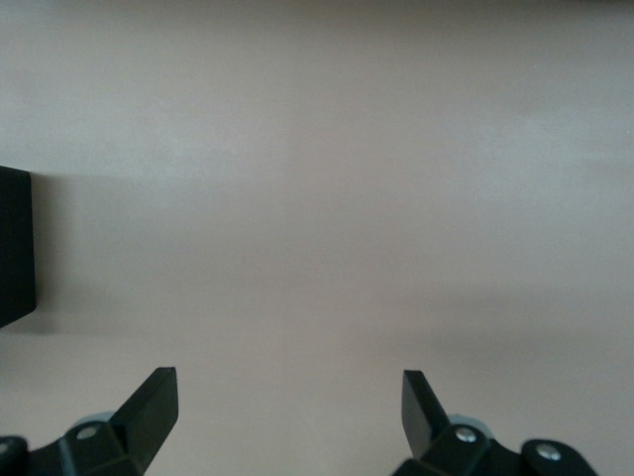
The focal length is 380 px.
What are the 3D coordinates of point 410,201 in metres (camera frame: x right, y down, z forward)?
(0.137, -0.057, 0.578)

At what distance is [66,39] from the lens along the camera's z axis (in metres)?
0.559

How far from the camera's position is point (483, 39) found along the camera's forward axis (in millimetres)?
554

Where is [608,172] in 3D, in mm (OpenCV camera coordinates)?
(435, -101, 571)

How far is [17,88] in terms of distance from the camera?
22.26 inches

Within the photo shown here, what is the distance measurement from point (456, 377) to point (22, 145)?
0.756 m

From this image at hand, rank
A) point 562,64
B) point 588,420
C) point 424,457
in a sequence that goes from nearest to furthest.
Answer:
point 424,457 → point 562,64 → point 588,420

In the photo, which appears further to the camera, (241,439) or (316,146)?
(241,439)

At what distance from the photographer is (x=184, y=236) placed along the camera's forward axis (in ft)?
1.920

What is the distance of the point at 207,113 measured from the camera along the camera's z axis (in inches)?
22.34

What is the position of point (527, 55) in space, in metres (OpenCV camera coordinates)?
(0.304, -0.270, 0.556)

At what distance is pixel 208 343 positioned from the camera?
60.1 centimetres

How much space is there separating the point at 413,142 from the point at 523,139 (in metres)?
0.164

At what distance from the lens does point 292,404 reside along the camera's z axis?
60.9 centimetres

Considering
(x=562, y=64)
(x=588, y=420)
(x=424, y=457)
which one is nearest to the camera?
(x=424, y=457)

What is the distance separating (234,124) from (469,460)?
1.804ft

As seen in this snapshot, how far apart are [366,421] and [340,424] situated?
0.136 feet

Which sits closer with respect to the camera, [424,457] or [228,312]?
[424,457]

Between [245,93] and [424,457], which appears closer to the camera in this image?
[424,457]

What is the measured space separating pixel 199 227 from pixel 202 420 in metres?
0.312

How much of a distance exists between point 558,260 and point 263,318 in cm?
46.4

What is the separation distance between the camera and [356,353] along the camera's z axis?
600 millimetres

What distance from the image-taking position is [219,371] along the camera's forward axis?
0.605 metres
